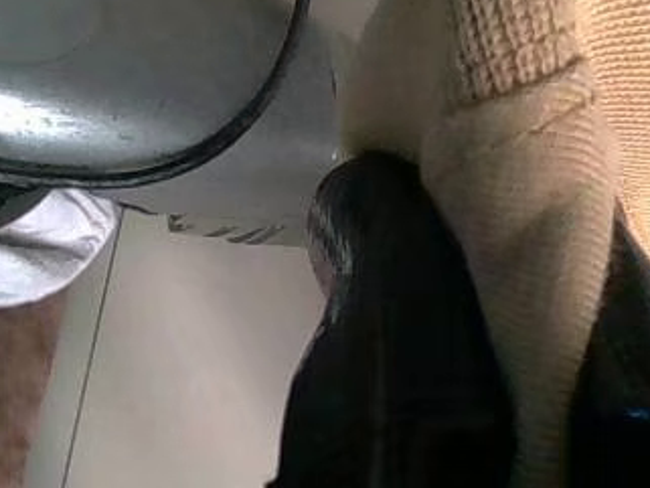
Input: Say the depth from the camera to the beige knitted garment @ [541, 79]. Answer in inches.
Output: approximately 2.5 inches
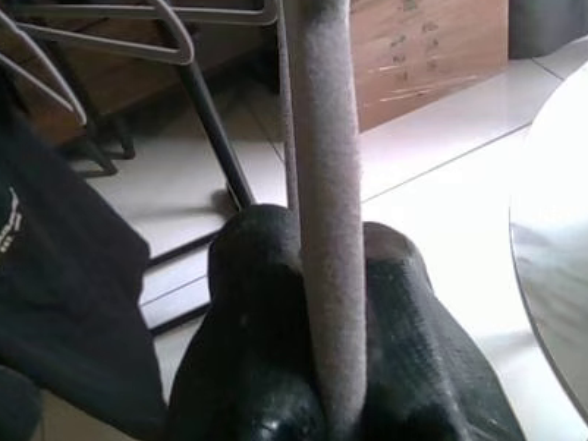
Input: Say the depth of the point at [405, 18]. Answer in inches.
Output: approximately 38.9 inches
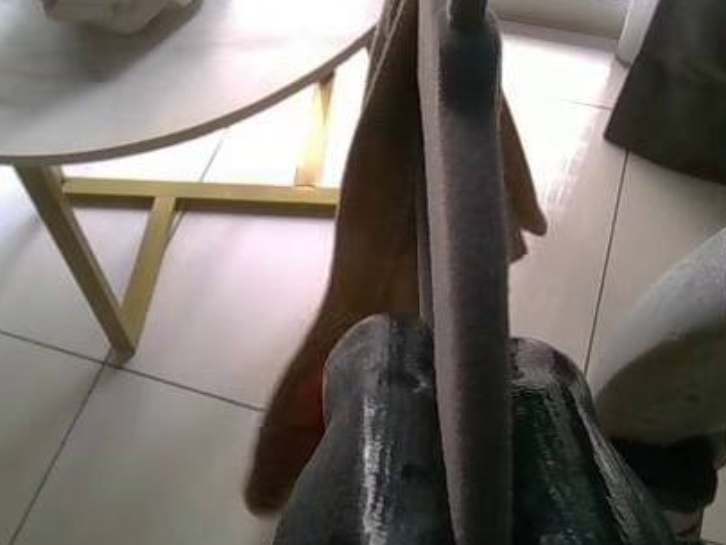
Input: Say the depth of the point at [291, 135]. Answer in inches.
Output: approximately 40.0 inches
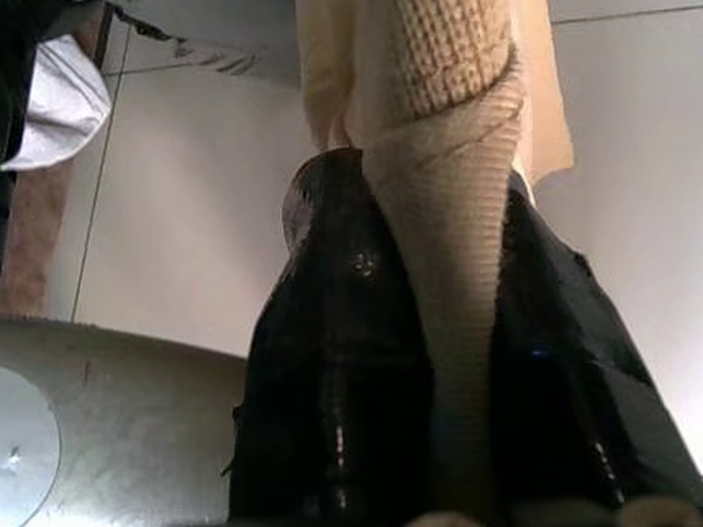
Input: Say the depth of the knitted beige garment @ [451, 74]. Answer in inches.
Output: approximately 2.3 inches
